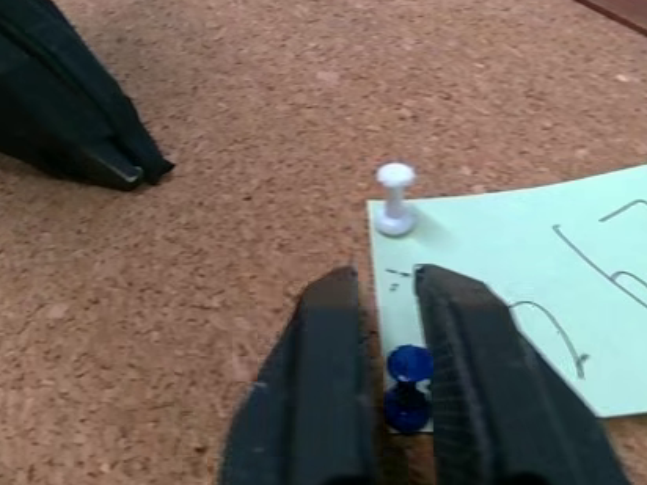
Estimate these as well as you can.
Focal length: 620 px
**Question:** Given point [30, 229] and the blue pushpin at pixel [405, 390], return the one farther from the camera.
**Answer:** point [30, 229]

**Question:** camera to the green note at pixel [599, 295] distance pls
Answer in inches.
**Answer:** roughly 4.3 inches

**Question:** From the camera's viewpoint, is point [58, 264] closer in than point [366, 124]? Reply YES or NO.
**Answer:** YES

**Question:** Can you tell if the white pushpin at pixel [396, 193] is closer to the camera than point [303, 112]? Reply YES or NO.
**Answer:** YES

**Question:** Of point [296, 16] and point [214, 448], which sits deeper in the scene?
**Answer:** point [296, 16]

**Question:** Find the distance between the green note at pixel [599, 295] and the white pushpin at pixel [396, 193]. Answer in inches.
**Answer:** roughly 1.6 inches

**Question:** Depth to point [606, 313], please. Answer in inches.
**Answer:** roughly 4.2 inches

**Question:** If I drew a straight line from the blue pushpin at pixel [405, 390] to point [606, 313], how long would it be, in inches?
**Answer:** roughly 1.6 inches

